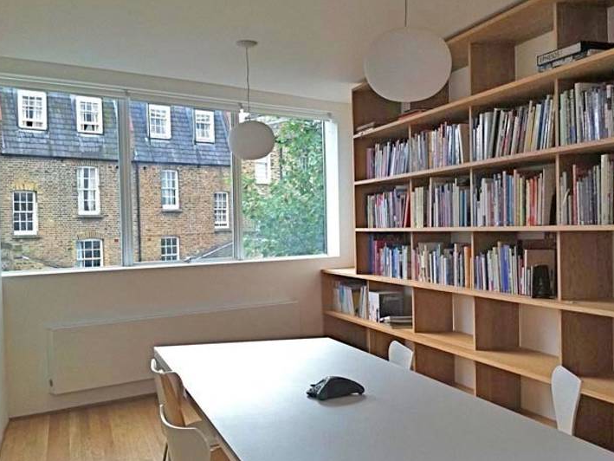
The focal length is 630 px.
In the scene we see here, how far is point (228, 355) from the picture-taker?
10.4 ft

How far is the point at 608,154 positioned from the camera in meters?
3.15

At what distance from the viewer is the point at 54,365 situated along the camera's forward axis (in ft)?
15.3

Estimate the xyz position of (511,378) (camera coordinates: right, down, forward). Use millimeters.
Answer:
(1316, 951, 3991)

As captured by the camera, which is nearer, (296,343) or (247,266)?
(296,343)

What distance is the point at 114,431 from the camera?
4316 mm

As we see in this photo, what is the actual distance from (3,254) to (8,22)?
1695 millimetres

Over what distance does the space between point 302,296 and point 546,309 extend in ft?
8.47

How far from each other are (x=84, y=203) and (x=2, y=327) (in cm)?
110

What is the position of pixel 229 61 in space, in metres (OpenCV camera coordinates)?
(-0.56, -1.23, 4.68)

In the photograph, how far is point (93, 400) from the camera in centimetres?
492

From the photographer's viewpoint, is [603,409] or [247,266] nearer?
[603,409]

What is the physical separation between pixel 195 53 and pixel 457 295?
2.55 metres

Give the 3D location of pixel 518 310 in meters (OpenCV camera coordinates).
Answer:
(1.37, 0.52, 4.02)

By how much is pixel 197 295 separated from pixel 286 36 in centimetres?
233

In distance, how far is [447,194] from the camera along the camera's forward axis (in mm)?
4224

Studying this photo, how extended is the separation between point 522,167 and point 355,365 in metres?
1.75

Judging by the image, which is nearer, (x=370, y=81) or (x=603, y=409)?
(x=370, y=81)

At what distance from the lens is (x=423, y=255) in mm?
4520

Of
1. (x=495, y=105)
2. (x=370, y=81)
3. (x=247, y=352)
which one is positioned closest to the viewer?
(x=370, y=81)

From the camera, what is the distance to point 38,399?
4684 millimetres

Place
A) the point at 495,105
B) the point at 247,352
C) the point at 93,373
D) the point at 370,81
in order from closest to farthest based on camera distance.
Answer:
the point at 370,81
the point at 247,352
the point at 495,105
the point at 93,373

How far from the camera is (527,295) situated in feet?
11.5
